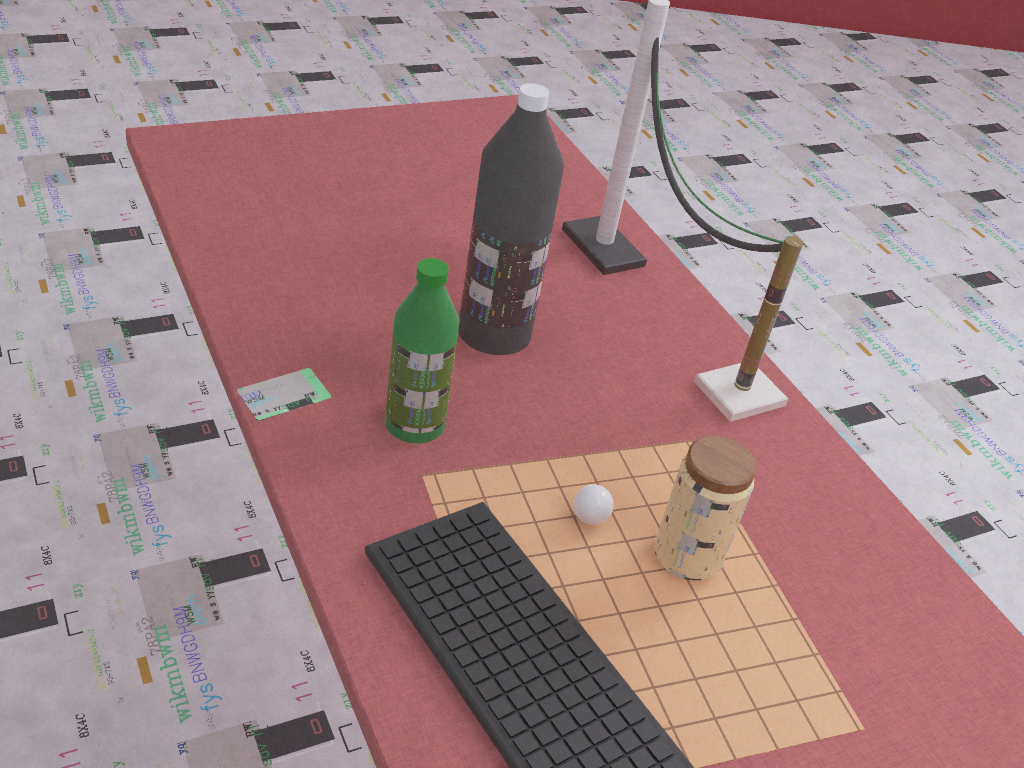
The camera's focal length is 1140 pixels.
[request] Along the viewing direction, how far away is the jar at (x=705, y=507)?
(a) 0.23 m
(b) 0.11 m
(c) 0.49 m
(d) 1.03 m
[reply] (d)
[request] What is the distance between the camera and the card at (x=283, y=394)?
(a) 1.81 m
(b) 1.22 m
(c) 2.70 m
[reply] (b)
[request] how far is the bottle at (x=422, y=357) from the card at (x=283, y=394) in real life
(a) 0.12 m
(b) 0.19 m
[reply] (b)
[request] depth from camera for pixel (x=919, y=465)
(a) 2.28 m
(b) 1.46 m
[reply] (a)
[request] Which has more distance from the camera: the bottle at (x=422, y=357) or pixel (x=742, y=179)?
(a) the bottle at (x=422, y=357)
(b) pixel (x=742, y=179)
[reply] (b)
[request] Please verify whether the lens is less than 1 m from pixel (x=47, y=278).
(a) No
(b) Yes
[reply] (a)
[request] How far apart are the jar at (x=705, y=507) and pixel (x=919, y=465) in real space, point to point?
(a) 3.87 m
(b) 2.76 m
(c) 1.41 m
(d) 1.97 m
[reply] (c)
